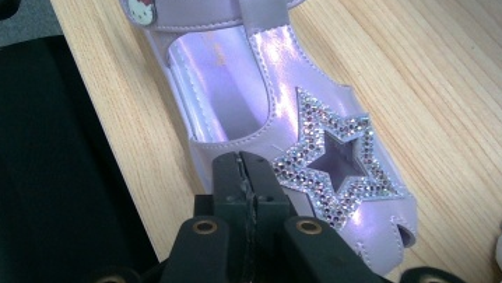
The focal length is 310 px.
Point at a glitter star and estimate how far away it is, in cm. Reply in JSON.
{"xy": [347, 181], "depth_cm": 9.6}
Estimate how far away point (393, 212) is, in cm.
9.4
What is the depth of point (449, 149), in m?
0.154
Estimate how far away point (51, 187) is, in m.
0.206
